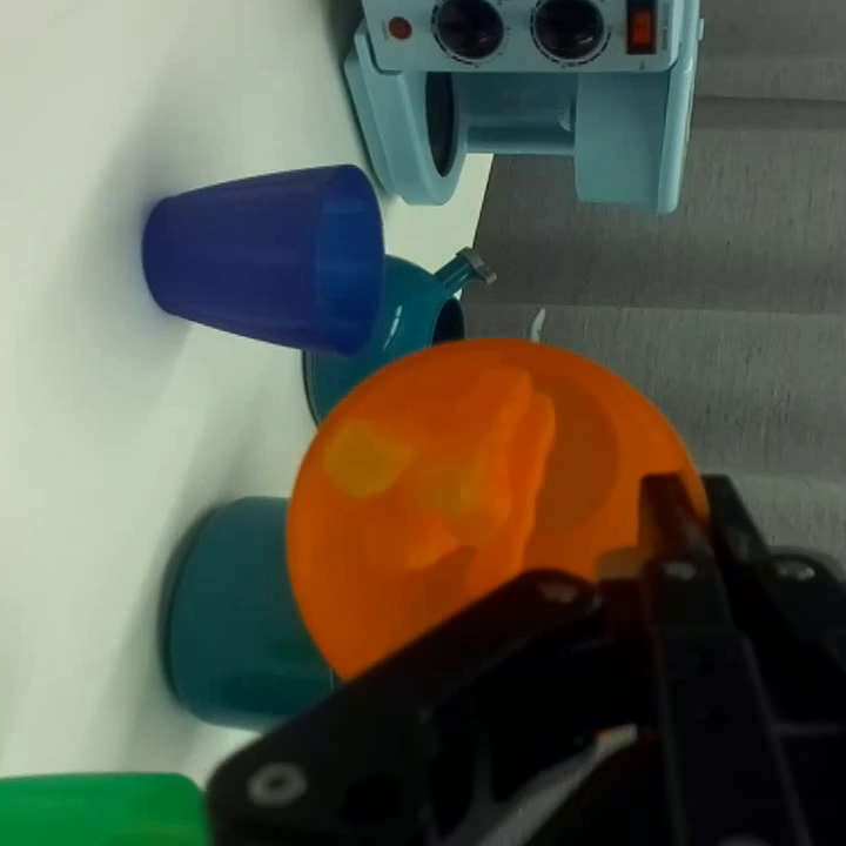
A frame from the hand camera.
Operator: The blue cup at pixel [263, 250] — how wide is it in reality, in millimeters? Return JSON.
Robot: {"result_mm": 64}
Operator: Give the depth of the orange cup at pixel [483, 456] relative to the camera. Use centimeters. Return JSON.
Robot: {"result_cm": 17.7}
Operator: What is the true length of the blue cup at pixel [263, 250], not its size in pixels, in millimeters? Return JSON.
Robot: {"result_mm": 101}
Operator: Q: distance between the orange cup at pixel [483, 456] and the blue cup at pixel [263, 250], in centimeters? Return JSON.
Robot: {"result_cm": 18.9}
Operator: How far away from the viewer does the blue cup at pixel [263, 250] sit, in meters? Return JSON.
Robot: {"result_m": 0.327}
